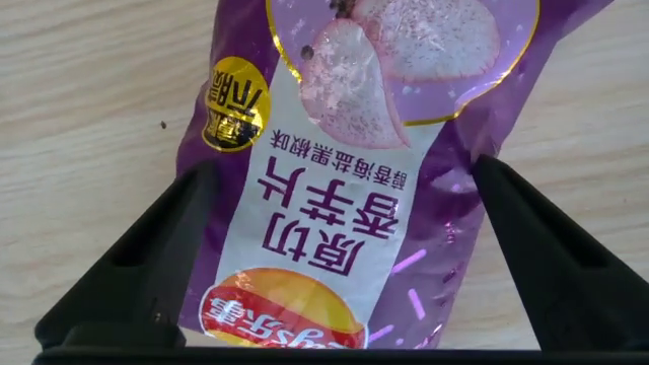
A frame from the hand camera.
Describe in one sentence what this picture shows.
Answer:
A purple and white snack packet with Chinese writing, seen upside down, lies between two black gripper fingers above a light wood-grain surface.
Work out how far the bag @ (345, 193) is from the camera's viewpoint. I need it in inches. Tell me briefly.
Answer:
The depth of the bag @ (345, 193) is 4.9 inches.
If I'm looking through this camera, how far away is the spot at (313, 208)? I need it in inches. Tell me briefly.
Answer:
The camera is separated from the spot at (313, 208) by 4.9 inches.
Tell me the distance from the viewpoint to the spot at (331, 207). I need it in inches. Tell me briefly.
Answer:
Measured from the camera, the spot at (331, 207) is 4.9 inches away.
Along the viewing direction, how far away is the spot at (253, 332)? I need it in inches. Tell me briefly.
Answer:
In camera coordinates, the spot at (253, 332) has a depth of 5.2 inches.
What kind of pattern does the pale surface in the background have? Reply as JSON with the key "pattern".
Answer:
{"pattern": "wood grain"}
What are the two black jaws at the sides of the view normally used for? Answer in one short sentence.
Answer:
They are used for gripping and holding objects.
